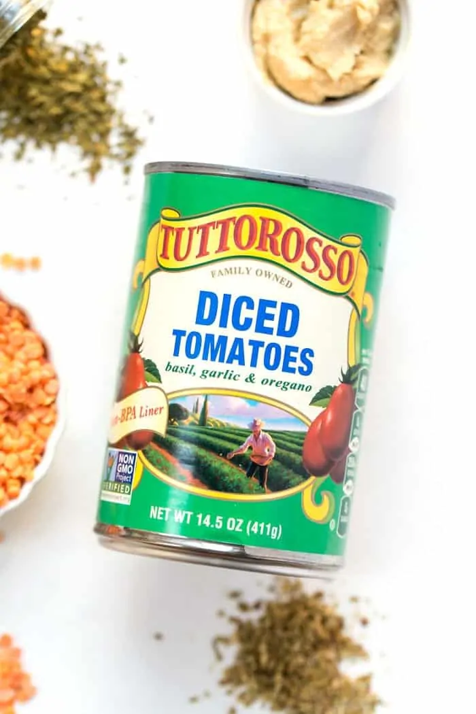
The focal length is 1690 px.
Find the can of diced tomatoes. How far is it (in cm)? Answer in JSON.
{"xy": [243, 368], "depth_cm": 48.9}
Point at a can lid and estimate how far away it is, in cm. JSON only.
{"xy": [273, 179], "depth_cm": 48.5}
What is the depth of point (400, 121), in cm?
56.6
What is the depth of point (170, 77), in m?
0.565
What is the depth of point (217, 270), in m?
0.489
